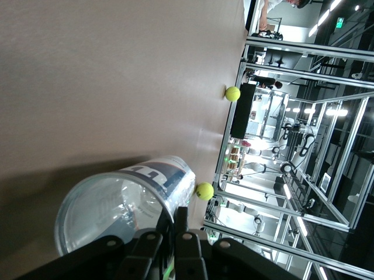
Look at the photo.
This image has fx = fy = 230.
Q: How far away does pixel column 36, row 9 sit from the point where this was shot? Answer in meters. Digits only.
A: 0.122
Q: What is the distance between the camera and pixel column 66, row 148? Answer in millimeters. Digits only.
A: 166
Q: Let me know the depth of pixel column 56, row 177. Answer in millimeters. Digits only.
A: 163
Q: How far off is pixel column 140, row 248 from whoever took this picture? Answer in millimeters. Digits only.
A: 109
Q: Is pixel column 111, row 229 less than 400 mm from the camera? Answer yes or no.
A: Yes
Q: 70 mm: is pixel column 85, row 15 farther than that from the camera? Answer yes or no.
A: Yes
